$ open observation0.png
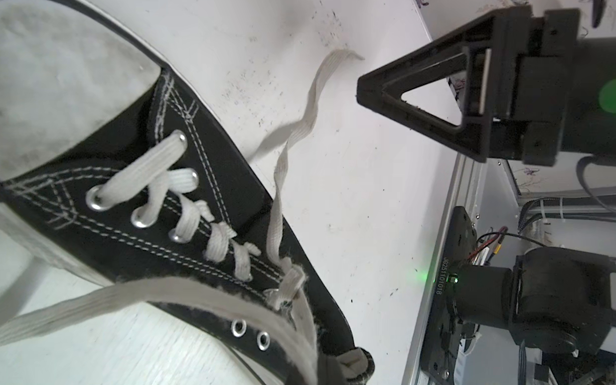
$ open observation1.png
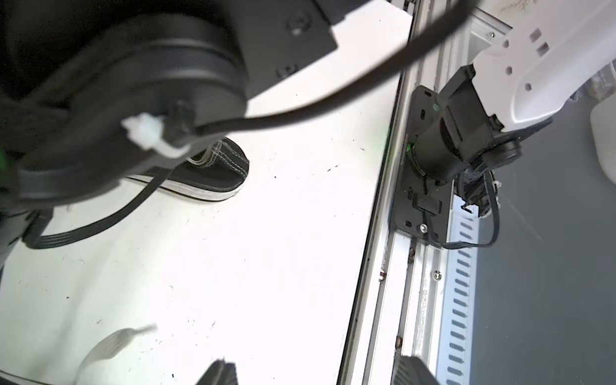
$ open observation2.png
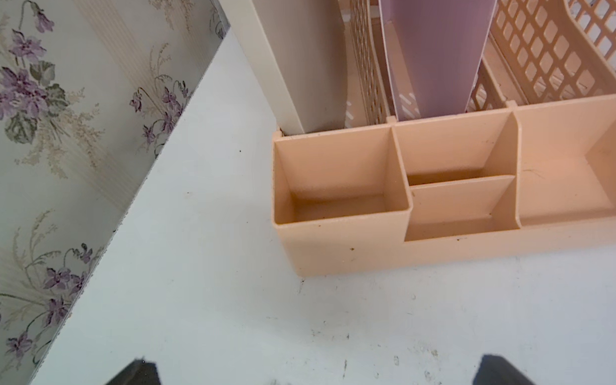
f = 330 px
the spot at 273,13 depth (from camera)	184 millimetres
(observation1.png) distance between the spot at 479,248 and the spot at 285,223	242 millimetres
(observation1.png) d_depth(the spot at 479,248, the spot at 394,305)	54 millimetres
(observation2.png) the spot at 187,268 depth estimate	299 millimetres
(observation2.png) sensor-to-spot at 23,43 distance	284 millimetres
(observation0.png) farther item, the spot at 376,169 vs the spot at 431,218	the spot at 431,218
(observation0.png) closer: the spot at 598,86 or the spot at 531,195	the spot at 598,86
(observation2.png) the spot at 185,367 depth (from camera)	259 millimetres
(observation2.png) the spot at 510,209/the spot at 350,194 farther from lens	the spot at 350,194
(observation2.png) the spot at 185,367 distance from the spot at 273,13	239 millimetres
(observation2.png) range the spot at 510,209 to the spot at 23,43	402 millimetres
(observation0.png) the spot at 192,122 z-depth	155 millimetres
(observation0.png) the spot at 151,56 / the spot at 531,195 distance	750 millimetres
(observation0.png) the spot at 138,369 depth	164 millimetres
